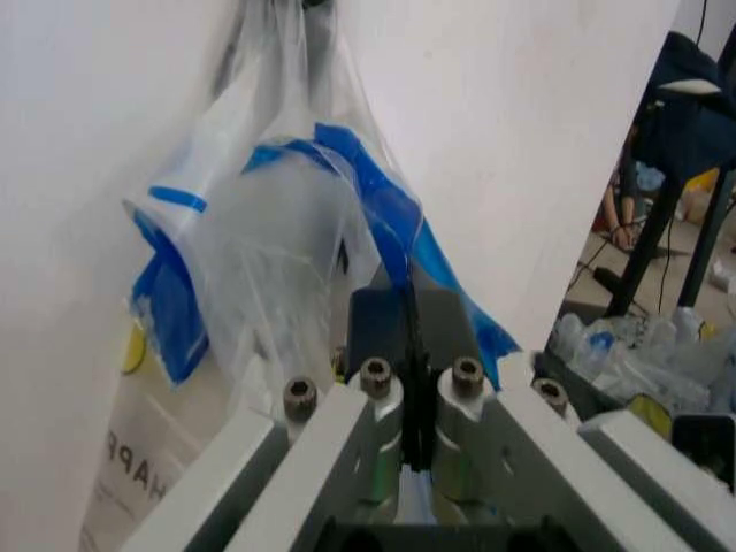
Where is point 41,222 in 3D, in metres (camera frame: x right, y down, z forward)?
(-0.189, -0.025, 0.217)

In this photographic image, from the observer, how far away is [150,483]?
0.882 feet

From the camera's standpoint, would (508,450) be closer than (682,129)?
Yes

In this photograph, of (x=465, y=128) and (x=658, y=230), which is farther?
(x=658, y=230)

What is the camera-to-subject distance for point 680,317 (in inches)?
41.20

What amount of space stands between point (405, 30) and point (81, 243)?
0.25m

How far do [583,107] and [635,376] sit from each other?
684mm

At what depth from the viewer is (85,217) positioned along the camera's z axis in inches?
8.94

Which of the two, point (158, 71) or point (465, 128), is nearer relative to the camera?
point (158, 71)

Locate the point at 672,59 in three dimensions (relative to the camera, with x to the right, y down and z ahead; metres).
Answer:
(0.693, -0.372, 0.838)

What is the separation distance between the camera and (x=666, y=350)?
0.98m

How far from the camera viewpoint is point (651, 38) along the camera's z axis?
47.4 centimetres

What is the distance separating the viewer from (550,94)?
41.3cm

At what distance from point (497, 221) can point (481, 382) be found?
1.265 feet

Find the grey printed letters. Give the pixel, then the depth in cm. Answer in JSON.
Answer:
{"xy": [129, 466], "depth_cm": 27.1}

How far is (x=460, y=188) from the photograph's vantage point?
39.1cm

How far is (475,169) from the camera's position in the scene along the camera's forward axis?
0.39m

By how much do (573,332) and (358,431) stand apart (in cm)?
112.5
